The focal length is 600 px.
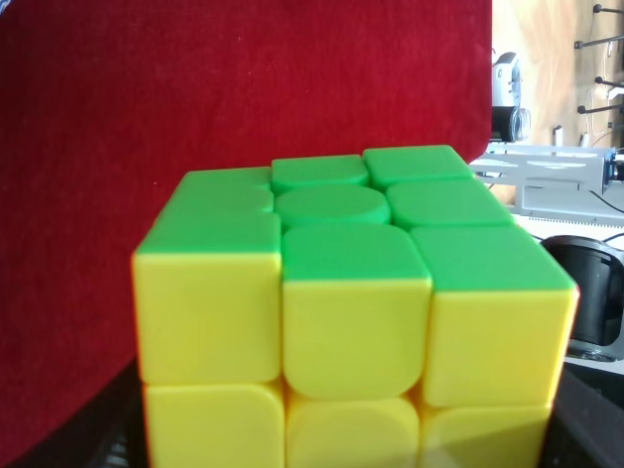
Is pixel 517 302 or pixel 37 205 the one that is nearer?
pixel 517 302

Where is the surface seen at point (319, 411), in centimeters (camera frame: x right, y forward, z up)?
(0.1, 7.7, -2.3)

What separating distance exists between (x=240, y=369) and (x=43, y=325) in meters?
0.28

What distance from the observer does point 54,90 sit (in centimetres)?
31.1

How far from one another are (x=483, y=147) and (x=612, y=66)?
4.11 metres

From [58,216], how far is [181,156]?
92 mm

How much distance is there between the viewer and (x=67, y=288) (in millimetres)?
329

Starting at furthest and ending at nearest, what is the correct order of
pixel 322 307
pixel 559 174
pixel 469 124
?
pixel 559 174 > pixel 469 124 > pixel 322 307

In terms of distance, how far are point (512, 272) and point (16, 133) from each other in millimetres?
284

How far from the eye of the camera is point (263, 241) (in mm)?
75

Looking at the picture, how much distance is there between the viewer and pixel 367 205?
0.296 feet

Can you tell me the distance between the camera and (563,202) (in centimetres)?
121.5

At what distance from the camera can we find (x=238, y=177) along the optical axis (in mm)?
104

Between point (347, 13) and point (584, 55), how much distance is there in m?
4.17

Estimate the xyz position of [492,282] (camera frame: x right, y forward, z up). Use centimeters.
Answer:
(2.1, 7.2, -0.6)

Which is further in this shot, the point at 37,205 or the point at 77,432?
the point at 37,205

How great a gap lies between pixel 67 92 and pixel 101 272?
0.10 meters

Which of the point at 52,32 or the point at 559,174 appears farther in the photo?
the point at 559,174

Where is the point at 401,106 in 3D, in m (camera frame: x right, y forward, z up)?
(0.093, 0.632, 0.133)

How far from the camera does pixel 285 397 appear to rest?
7.8 cm

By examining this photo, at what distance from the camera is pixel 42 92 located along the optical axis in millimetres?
306

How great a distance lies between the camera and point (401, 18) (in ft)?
2.00

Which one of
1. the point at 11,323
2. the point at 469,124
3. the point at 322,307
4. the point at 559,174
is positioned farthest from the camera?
the point at 559,174
